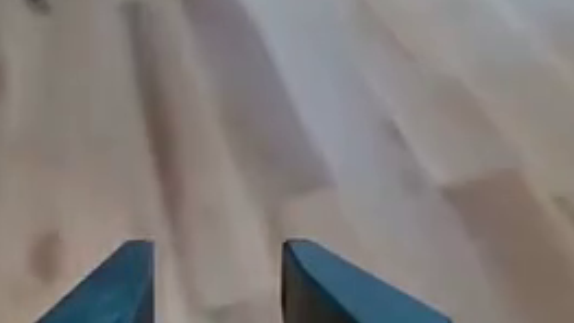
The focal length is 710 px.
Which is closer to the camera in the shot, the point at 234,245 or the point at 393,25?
the point at 234,245

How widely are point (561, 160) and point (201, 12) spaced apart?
247 millimetres

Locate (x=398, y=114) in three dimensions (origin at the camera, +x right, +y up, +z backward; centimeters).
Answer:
(5.7, 2.5, -39.7)

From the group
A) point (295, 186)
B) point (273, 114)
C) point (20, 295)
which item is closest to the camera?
point (20, 295)

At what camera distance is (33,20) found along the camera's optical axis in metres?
0.51

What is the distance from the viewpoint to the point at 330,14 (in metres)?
0.47

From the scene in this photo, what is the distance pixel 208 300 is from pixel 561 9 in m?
0.27

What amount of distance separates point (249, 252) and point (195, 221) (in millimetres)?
35

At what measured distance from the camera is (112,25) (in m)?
0.49

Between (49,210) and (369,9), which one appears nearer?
(49,210)

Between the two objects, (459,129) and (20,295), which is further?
(459,129)

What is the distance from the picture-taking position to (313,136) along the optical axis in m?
0.39

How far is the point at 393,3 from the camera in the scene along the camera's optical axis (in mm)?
468

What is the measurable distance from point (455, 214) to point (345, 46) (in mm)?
140

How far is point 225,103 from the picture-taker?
0.42 m

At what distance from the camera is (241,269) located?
1.098 ft

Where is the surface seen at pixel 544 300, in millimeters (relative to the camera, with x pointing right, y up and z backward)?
(102, -56, -312)

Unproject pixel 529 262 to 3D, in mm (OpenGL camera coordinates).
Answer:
(100, -43, -325)

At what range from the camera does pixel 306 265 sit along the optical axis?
97 mm

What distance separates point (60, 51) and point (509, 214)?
307 mm

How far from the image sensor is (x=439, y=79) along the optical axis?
1.350 feet

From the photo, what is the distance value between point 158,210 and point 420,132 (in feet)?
0.47

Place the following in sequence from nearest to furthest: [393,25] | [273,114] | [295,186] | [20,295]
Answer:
[20,295], [295,186], [273,114], [393,25]
